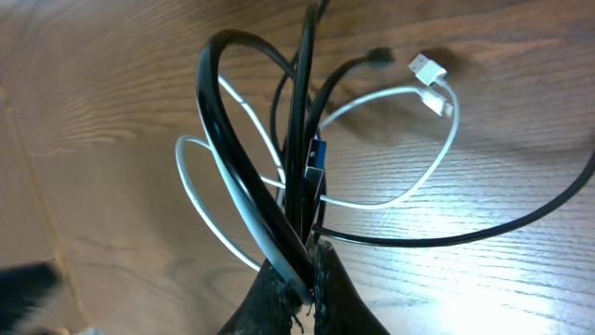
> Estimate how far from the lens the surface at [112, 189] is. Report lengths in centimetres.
51.0 centimetres
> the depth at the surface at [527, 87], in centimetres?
17.7 centimetres
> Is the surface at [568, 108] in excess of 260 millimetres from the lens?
no
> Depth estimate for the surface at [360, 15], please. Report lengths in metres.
0.219 metres
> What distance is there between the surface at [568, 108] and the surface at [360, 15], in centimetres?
14.1 centimetres
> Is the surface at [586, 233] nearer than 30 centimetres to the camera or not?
yes
